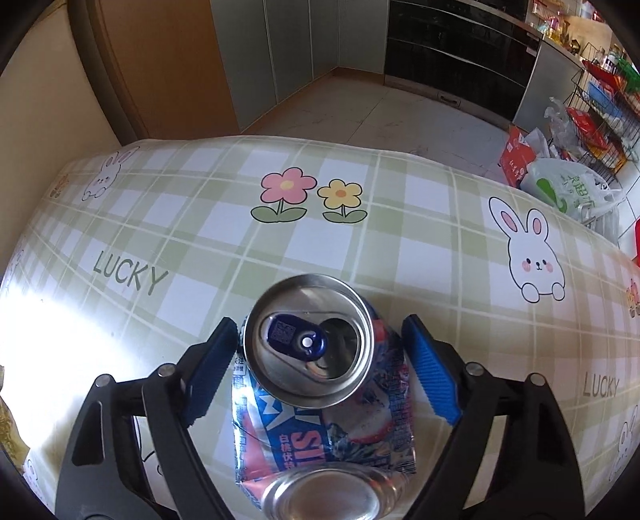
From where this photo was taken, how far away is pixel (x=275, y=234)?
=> 15.3 cm.
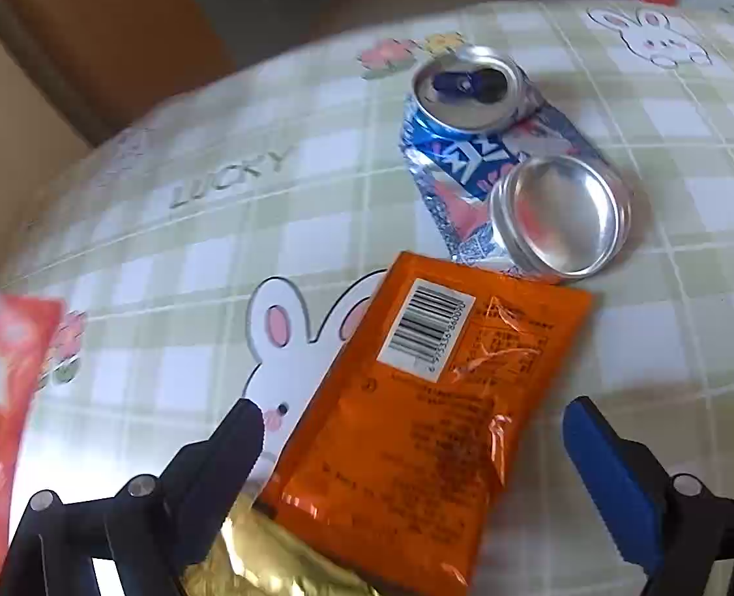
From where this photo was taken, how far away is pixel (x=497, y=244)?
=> 13.6 cm.
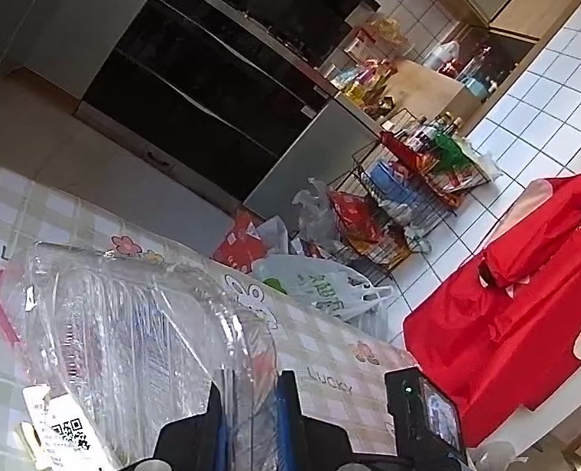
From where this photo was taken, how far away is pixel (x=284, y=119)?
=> 213.5 cm.
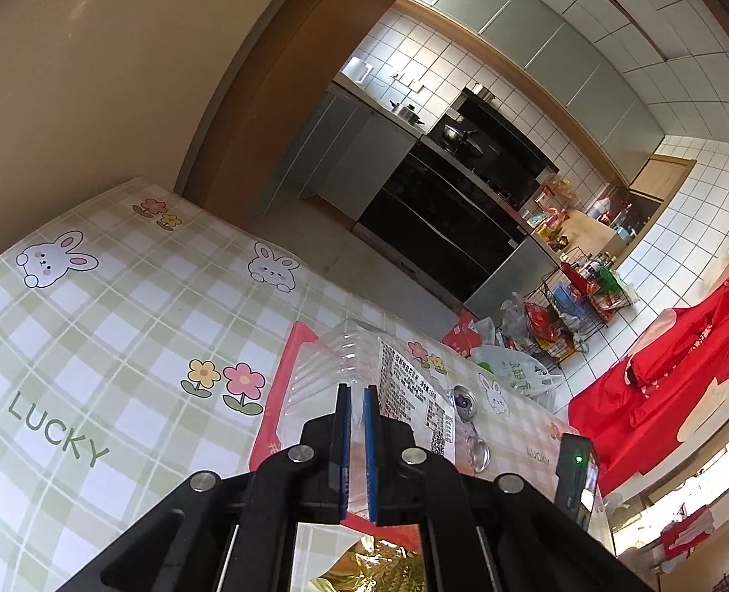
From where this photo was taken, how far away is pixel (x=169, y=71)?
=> 30.9 cm.
